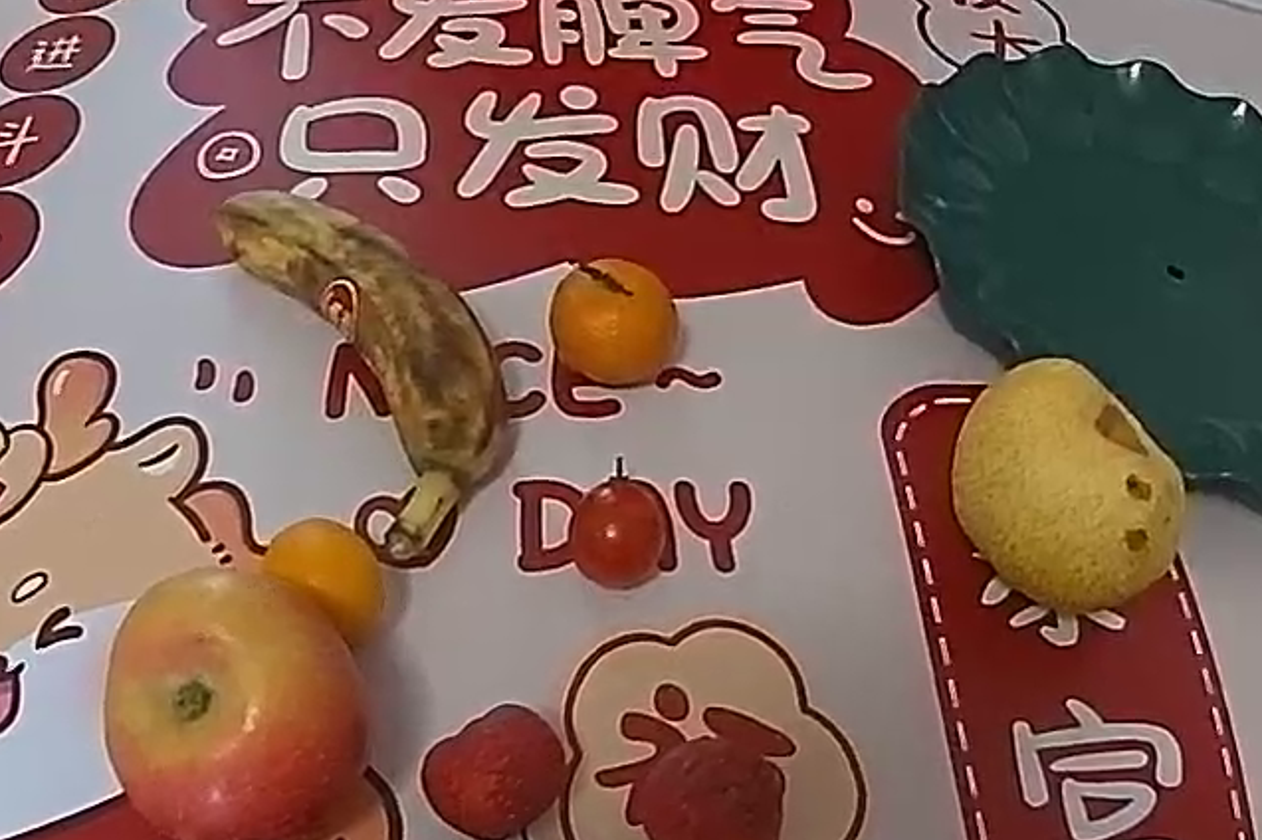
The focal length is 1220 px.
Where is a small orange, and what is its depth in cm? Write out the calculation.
Position in the image: (615, 319)
Edge pixels: (549, 322), (680, 322)
Size in the image = 680 - 549 = 131 px
Real size ≈ 4.0 cm
Depth = focal length · real size / size in the image = 1220 · 4.0 / 131 = 37.3 cm
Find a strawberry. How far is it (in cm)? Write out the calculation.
Position in the image: (496, 771)
Edge pixels: (438, 815), (559, 737)
Size in the image = √((559 - 438)² + (815 - 737)²) = 144 px
Real size ≈ 3.5 cm
Depth = focal length · real size / size in the image = 1220 · 3.5 / 144 = 29.7 cm
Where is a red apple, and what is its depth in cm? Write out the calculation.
Position in the image: (238, 706)
Edge pixels: (104, 708), (367, 708)
Size in the image = 367 - 104 = 263 px
Real size ≈ 6.2 cm
Depth = focal length · real size / size in the image = 1220 · 6.2 / 263 = 28.8 cm
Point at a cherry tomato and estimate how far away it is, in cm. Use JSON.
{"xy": [619, 529], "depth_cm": 32.6}
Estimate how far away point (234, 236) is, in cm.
39.7
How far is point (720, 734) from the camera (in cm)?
31.4
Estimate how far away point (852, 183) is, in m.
0.438
